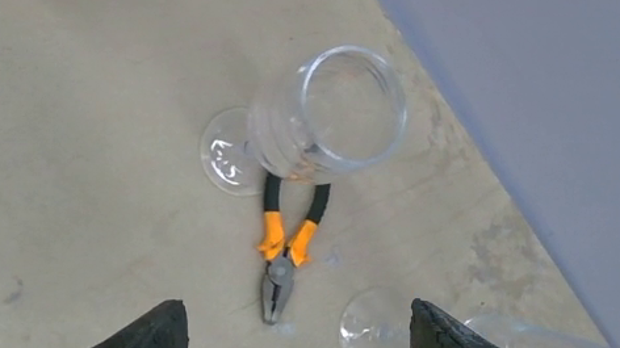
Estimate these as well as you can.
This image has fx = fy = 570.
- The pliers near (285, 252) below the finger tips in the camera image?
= No.
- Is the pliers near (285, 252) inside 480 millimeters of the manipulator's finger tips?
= Yes.
